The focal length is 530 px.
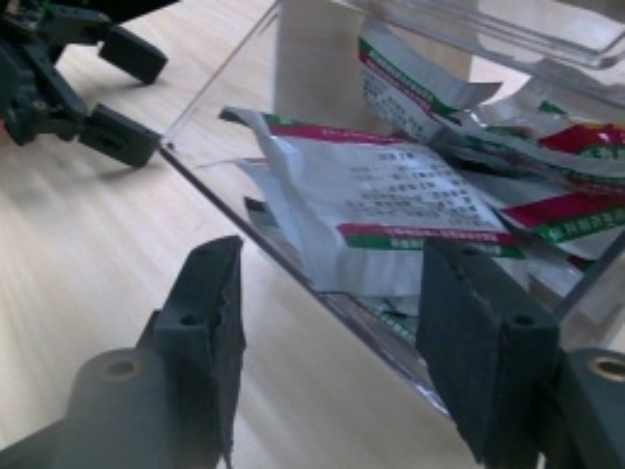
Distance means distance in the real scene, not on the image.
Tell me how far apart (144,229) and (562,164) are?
0.190m

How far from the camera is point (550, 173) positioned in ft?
0.524

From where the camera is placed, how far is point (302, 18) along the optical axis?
0.196 meters

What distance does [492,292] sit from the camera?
81mm

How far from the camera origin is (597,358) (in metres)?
0.071

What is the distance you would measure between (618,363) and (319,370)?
13.9cm

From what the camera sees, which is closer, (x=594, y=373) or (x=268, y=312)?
(x=594, y=373)

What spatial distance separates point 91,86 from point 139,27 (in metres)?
0.097

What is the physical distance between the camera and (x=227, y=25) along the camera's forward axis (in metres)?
0.422

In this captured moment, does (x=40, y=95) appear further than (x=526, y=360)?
Yes

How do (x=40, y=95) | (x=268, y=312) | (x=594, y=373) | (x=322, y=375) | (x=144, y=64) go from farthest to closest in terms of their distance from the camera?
(x=144, y=64)
(x=40, y=95)
(x=268, y=312)
(x=322, y=375)
(x=594, y=373)

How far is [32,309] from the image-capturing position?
0.754 ft

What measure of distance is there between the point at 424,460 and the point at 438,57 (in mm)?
136

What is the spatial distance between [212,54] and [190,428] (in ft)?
1.179

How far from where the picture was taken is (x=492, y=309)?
77mm

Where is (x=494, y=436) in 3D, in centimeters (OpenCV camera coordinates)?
(2.6, 2.9, 7.7)

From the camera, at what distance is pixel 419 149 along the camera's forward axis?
0.167 m

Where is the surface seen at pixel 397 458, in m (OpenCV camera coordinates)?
(0.028, 0.075, 0.175)

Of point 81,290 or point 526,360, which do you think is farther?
point 81,290

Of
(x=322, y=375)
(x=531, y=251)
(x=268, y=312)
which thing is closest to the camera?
(x=531, y=251)

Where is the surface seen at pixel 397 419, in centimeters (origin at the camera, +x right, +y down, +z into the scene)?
(3.0, 6.5, 18.5)

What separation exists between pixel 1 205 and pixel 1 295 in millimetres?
70

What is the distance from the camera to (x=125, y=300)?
0.231 meters
